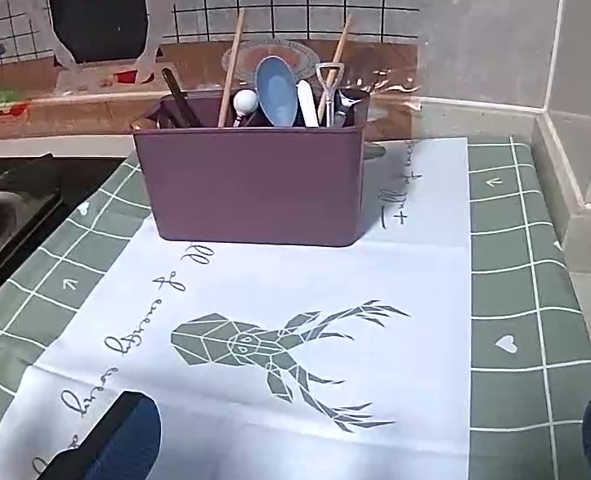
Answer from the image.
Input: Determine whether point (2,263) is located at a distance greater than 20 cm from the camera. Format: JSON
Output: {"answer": true}
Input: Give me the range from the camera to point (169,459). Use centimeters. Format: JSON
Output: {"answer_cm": 26.6}
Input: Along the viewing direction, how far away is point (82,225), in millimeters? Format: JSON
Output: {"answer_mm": 459}
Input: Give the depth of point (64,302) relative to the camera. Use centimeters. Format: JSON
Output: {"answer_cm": 38.1}
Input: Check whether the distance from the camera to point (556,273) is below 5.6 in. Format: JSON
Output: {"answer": false}
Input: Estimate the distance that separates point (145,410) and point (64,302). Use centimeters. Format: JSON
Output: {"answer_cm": 32.0}
